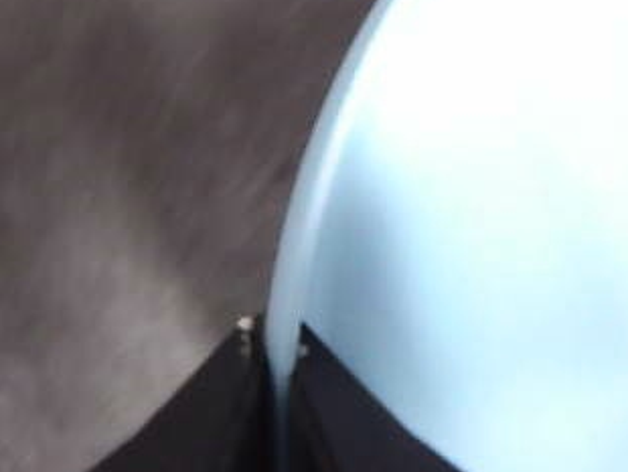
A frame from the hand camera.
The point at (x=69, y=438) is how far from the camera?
215 millimeters.
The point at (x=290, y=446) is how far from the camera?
111 millimeters.
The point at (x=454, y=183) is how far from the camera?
160 millimeters.
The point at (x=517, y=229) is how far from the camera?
169 millimeters.
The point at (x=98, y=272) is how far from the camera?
220 millimeters.
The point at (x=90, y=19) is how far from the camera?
228 millimeters.
